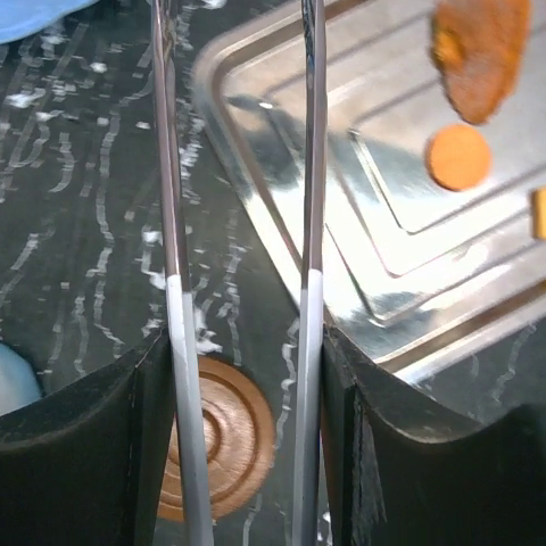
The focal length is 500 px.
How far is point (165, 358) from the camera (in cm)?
12.7
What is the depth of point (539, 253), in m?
0.34
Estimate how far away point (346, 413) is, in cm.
9.4
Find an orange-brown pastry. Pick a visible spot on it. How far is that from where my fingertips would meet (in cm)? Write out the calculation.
Where the fingertips would meet: pixel (246, 336), depth ≈ 14.9 cm
Orange-brown pastry: pixel (481, 27), depth ≈ 31.3 cm
Ahead = object depth − fingertip depth = 31.3 − 14.9 = 16.4 cm
Right of the fingertips ≈ 14.2 cm
Down from the fingertips ≈ -17.8 cm
Straight-line distance = √(ahead² + right² + down²) = √(16.4² + 14.2² + (-17.8)²) = 28.1 cm
